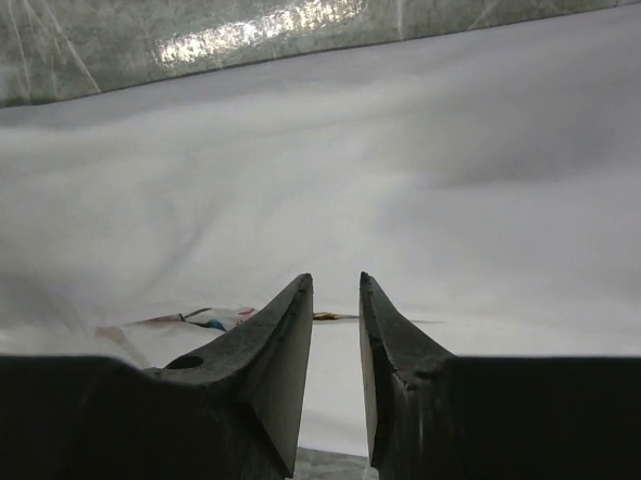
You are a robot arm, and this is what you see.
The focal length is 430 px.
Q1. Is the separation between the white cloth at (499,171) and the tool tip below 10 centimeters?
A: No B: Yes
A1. B: Yes

